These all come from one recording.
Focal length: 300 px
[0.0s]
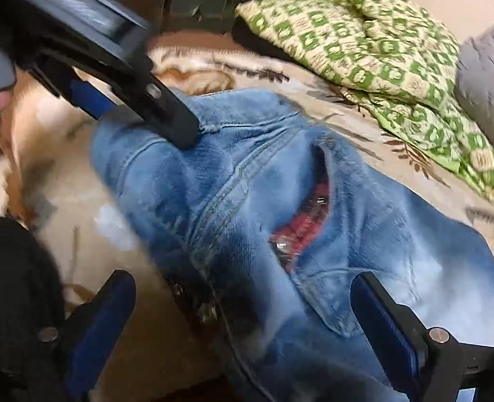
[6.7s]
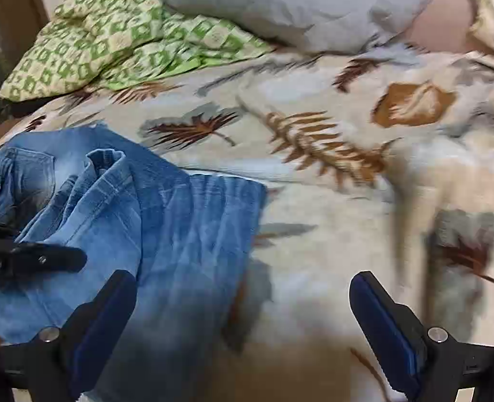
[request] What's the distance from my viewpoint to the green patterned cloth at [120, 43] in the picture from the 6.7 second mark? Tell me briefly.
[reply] It's 48.4 cm away.
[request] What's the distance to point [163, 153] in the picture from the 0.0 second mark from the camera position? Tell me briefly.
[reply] About 15.3 cm from the camera.
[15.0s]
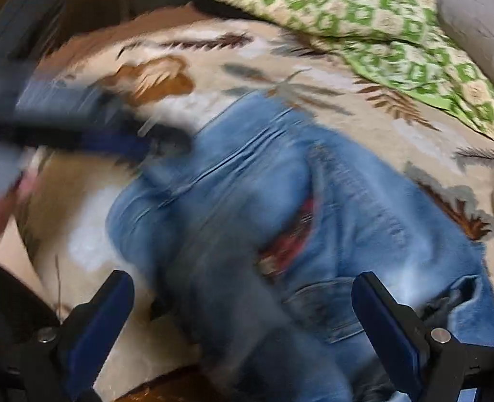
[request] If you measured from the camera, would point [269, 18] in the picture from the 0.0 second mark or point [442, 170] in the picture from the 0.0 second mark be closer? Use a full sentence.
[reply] I'd say point [442, 170] in the picture from the 0.0 second mark.
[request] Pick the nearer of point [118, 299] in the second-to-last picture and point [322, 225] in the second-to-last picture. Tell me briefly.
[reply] Point [118, 299] in the second-to-last picture sits closer.
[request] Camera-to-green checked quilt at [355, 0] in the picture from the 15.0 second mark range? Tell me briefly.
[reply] The depth is 37.5 cm.
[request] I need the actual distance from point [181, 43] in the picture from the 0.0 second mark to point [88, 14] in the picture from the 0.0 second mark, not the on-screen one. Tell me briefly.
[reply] approx 46.8 cm
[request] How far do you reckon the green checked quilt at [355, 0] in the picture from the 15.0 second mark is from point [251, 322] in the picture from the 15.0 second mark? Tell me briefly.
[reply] About 48.2 cm.
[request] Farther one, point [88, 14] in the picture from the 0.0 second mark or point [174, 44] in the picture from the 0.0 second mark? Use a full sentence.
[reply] Point [174, 44] in the picture from the 0.0 second mark lies farther out.
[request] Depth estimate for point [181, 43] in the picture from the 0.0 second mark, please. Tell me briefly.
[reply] Roughly 49.0 cm.
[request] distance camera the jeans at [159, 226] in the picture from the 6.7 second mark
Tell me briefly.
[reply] It's 19.0 cm away.
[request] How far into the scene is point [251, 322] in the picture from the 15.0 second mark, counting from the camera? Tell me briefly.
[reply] The depth is 15.0 cm.
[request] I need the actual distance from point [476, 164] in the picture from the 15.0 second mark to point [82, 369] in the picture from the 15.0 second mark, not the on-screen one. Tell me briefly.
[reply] Around 45.7 cm.
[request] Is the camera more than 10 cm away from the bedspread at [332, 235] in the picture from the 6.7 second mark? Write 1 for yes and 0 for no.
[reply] 1
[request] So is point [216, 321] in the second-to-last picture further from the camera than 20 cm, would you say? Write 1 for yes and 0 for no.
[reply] 0
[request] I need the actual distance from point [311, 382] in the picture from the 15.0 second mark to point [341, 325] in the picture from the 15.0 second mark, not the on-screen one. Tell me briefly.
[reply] Estimated: 4.5 cm.
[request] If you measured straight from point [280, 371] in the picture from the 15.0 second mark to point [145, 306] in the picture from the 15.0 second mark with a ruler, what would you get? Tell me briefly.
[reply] roughly 11.0 cm
